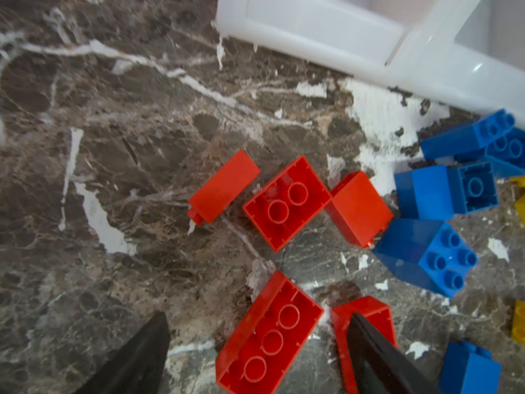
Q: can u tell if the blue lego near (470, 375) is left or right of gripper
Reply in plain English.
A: From the hand's current position, the blue lego near (470, 375) is to the right.
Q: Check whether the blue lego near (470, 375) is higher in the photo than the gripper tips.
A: No.
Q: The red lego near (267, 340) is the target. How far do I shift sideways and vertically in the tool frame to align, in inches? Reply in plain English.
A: Aligning the claw with the red lego near (267, 340) in the gripper's frame takes 0.3 inches right and 1.5 inches down.
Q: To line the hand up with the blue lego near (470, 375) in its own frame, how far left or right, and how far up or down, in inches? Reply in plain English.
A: To line the gripper up with the blue lego near (470, 375) in its own frame, it should move 6.2 inches right and 3.7 inches down.
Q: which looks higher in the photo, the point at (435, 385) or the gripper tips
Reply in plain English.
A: The gripper tips are higher in the photo.
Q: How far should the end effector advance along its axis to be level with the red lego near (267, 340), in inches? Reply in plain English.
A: The forward distance from the fingertips along the gripper's pointing direction to the red lego near (267, 340) is 0.7 inches.
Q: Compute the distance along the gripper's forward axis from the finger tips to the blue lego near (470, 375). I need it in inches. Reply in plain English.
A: The axial distance from the jaws to the blue lego near (470, 375) is 1.1 inches.
